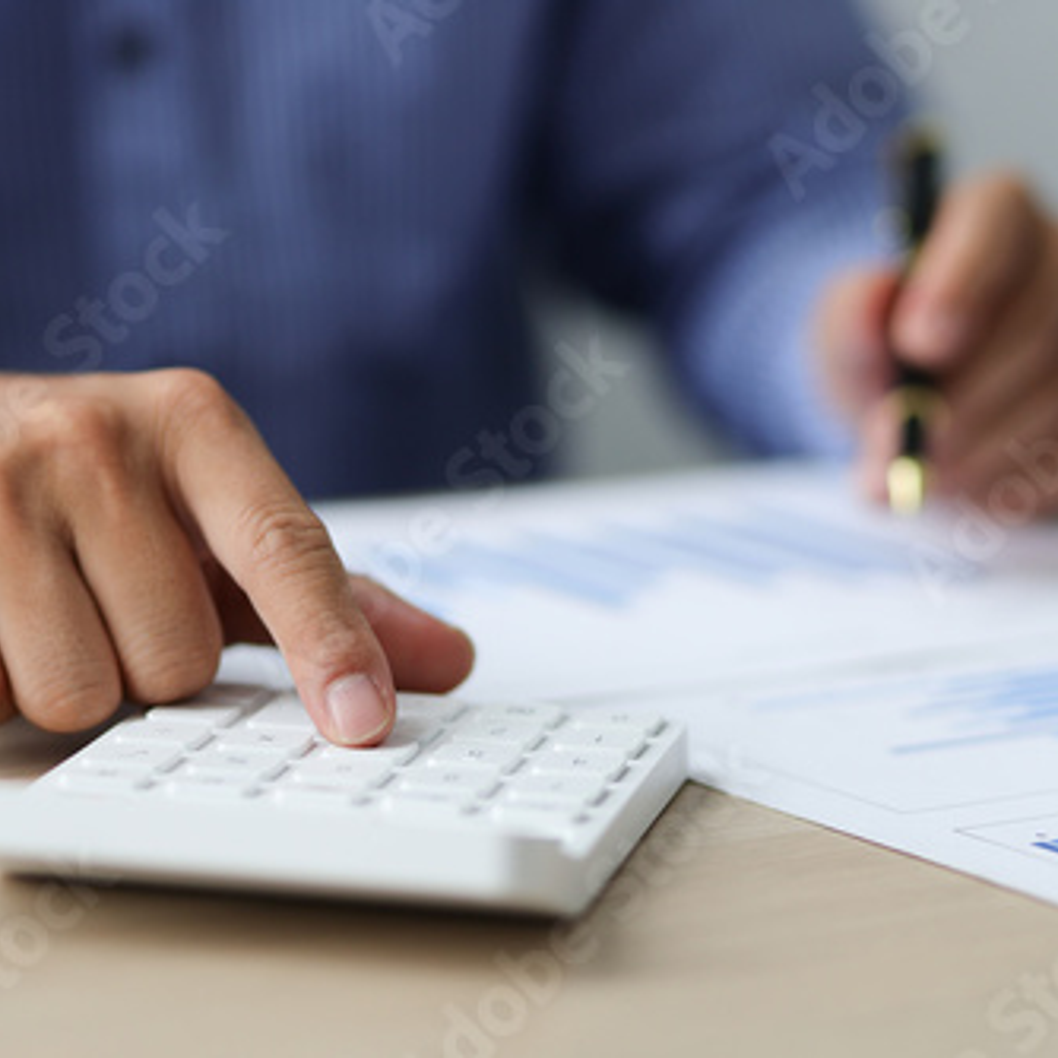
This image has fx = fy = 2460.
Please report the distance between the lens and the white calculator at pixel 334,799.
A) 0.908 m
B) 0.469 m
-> B)
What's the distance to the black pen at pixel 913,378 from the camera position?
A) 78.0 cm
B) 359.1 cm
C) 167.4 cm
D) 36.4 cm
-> A)
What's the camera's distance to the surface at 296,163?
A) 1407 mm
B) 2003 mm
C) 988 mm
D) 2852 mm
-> C)
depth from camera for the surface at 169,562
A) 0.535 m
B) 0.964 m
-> A)
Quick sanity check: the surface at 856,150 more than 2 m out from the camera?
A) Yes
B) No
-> B)
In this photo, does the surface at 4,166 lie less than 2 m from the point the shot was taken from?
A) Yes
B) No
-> A)
